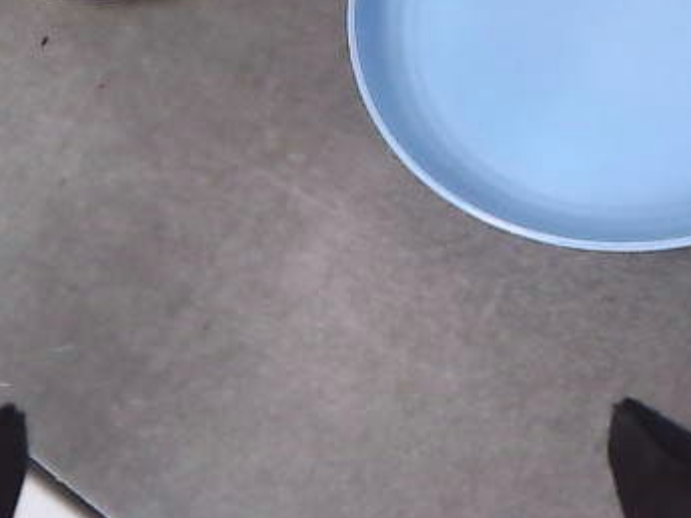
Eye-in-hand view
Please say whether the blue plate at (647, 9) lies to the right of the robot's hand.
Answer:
Yes.
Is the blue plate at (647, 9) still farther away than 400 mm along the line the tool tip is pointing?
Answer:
No.
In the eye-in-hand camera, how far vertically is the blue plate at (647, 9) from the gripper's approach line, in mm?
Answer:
Up 22 mm.
